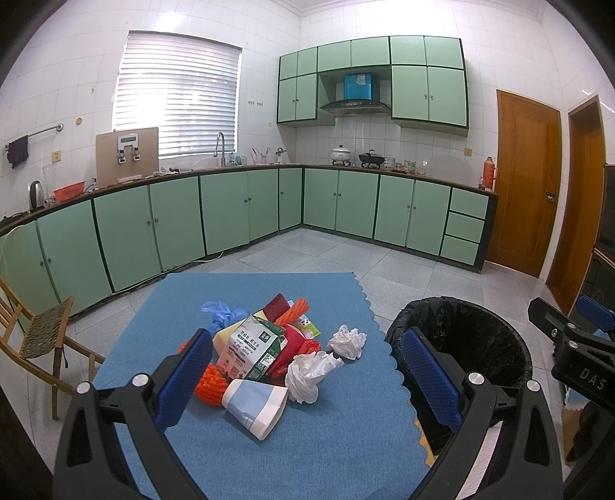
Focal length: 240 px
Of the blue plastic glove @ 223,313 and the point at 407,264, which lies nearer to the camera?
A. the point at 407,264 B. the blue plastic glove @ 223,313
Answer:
B. the blue plastic glove @ 223,313
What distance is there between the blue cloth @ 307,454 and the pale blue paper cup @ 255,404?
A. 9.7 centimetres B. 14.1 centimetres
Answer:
A. 9.7 centimetres
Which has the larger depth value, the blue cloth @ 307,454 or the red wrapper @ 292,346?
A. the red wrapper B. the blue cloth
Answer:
A. the red wrapper
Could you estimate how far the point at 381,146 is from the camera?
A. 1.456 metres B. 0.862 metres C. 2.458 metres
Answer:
C. 2.458 metres
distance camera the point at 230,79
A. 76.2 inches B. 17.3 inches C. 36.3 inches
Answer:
A. 76.2 inches
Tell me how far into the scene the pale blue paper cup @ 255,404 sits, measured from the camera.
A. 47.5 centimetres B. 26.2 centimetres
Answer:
B. 26.2 centimetres
